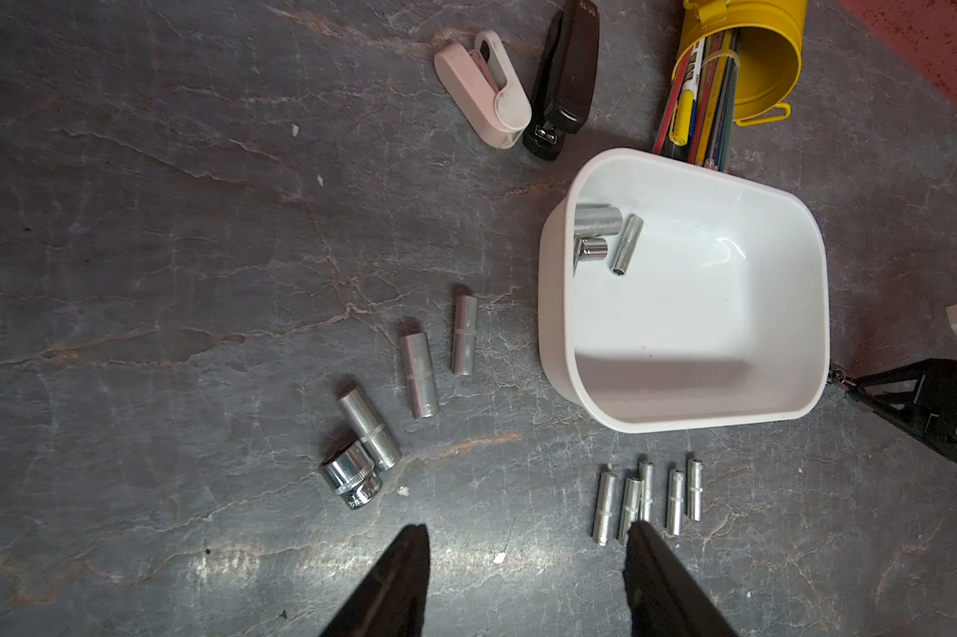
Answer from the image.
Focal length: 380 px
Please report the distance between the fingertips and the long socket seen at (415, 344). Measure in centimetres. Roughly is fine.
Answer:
The long socket seen at (415, 344) is 16 centimetres away.
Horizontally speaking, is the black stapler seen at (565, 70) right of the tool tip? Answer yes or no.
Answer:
Yes
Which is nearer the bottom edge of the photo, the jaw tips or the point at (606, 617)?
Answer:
The point at (606, 617) is closer to the bottom edge than the jaw tips.
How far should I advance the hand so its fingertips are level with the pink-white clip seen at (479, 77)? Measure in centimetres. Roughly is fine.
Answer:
22 centimetres in the pointing direction.
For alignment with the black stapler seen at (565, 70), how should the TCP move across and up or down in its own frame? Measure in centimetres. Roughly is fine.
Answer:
The sideways and vertical offset from the gripper's axis to the black stapler seen at (565, 70) is 3 centimetres to the right and 12 centimetres up.
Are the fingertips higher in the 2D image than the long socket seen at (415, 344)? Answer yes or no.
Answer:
No.
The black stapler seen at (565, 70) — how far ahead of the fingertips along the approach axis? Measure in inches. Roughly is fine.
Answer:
9 inches more.
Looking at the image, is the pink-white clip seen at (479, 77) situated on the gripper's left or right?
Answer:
Confirmed: left.
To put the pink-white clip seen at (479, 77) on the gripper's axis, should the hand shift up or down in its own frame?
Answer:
To aim directly at the pink-white clip seen at (479, 77), the end effector must shift, in its own frame, up.
